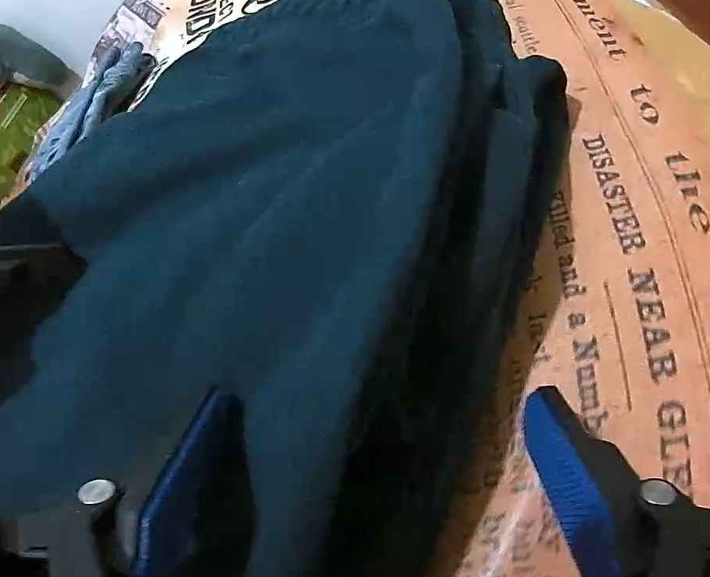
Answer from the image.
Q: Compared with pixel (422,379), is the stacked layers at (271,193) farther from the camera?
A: yes
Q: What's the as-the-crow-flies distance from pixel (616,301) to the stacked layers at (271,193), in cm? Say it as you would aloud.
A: eleven centimetres
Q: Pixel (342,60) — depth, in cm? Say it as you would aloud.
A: seventeen centimetres
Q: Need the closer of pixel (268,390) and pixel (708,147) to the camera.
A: pixel (268,390)
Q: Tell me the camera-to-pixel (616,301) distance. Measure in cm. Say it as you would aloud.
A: fourteen centimetres
